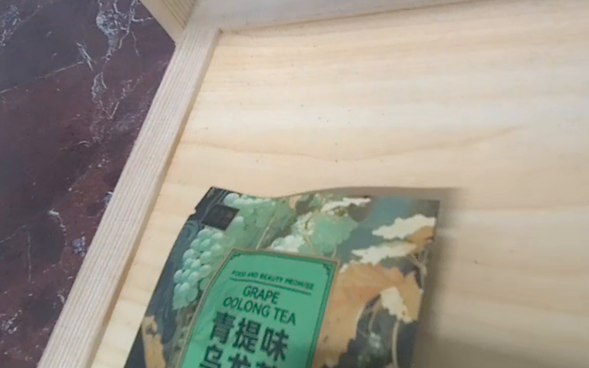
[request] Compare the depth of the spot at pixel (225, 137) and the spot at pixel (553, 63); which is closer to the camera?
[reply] spot at pixel (553, 63)
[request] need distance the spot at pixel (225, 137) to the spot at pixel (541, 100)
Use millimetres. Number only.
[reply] 101
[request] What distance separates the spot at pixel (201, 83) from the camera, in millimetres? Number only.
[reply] 196
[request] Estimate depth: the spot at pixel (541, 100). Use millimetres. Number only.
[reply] 132
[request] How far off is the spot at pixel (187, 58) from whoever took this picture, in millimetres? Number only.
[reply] 202
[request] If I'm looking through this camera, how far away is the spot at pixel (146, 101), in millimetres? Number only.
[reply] 242
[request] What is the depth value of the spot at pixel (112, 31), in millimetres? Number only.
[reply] 286
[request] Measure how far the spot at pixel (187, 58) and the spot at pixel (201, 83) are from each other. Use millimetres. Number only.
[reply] 15
